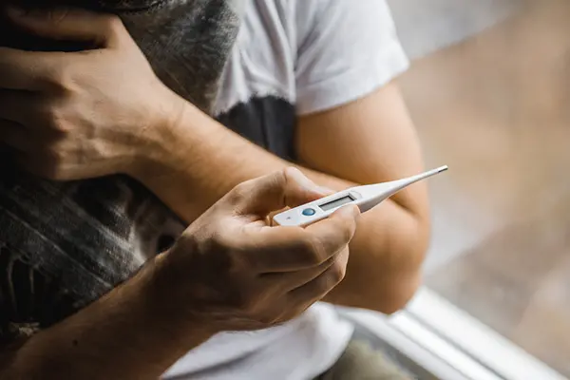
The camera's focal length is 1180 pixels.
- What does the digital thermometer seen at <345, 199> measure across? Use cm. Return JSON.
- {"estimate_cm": 1.6}
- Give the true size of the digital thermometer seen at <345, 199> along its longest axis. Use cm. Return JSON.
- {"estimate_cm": 12.0}
